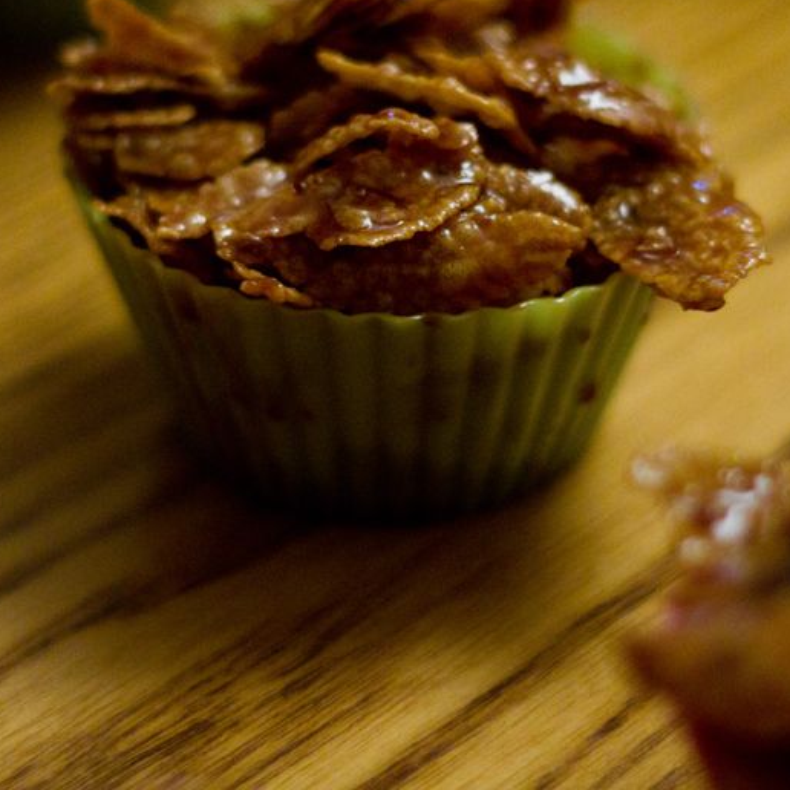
Estimate the lime green cup near (389, 372)'s real width, not how big it looks in the image.
a: 116 millimeters
b: 59 millimeters
c: 15 millimeters
d: 30 millimeters
Answer: b
How far away does the lime green cup near (389, 372) sit from the point where this was shot?
a: 341 millimeters
b: 188 millimeters
Answer: a
